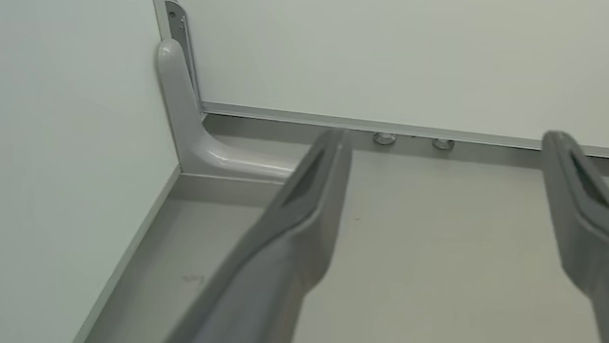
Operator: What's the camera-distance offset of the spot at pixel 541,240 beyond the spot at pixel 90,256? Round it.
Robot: 16cm
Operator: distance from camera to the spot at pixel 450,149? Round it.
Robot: 81cm
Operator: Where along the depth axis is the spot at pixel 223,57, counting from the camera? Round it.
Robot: 70cm
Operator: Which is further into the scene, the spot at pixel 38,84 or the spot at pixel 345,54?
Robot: the spot at pixel 345,54
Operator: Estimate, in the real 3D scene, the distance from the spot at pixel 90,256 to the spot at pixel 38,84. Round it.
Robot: 18cm
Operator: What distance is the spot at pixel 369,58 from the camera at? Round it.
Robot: 66cm
